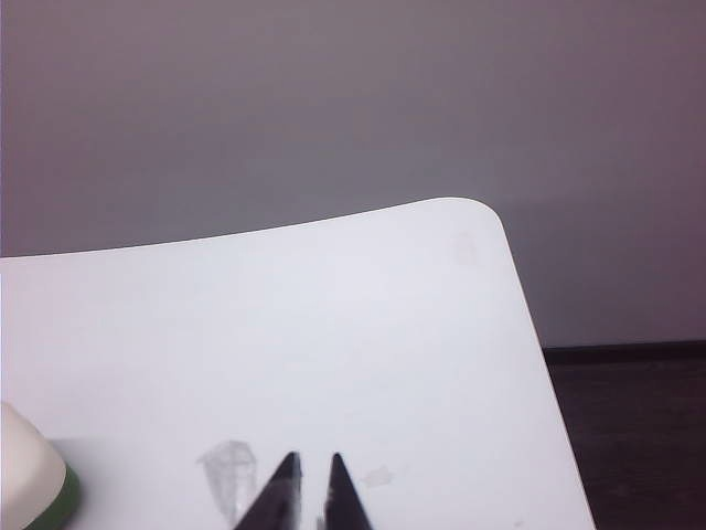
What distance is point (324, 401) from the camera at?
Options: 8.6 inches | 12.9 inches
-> 12.9 inches
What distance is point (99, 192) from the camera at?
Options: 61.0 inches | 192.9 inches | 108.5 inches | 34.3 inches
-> 34.3 inches
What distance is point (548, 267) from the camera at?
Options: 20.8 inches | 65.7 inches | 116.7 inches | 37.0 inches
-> 37.0 inches
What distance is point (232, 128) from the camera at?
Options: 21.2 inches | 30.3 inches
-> 30.3 inches
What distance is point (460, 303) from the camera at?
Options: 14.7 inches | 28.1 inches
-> 14.7 inches
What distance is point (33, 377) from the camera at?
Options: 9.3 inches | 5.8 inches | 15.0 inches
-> 15.0 inches
